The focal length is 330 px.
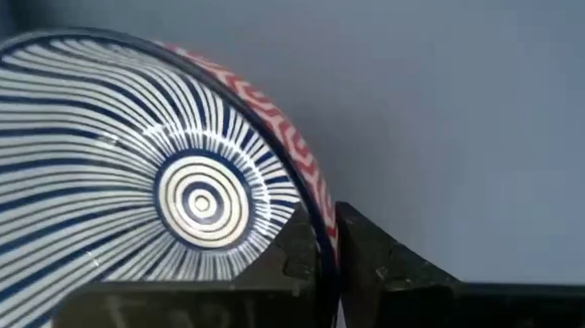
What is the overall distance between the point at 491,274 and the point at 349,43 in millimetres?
132

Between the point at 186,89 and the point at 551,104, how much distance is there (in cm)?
15.6

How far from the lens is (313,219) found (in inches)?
3.49

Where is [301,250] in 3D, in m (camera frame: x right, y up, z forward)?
(0.002, -0.019, 0.072)

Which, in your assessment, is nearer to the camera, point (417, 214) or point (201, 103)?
point (201, 103)

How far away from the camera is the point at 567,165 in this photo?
0.148 m

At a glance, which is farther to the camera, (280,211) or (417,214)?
(417,214)

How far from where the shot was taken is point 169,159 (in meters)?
0.131

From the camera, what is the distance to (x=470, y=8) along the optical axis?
0.136m

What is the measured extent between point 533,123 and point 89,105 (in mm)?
187

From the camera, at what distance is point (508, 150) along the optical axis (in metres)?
0.148

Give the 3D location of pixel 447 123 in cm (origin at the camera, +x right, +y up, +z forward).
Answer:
(7.1, 1.8, 14.7)

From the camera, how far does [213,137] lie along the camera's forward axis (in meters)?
0.123

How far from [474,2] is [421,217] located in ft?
0.321

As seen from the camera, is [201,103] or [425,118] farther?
[425,118]

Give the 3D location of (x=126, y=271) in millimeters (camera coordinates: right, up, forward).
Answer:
(-70, -45, 137)

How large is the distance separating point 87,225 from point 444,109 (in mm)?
163

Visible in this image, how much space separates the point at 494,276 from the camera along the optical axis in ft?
0.527

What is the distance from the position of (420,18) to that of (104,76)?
0.422 feet

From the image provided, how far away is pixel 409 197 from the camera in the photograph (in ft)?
0.508

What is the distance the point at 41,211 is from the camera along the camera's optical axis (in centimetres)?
13.3
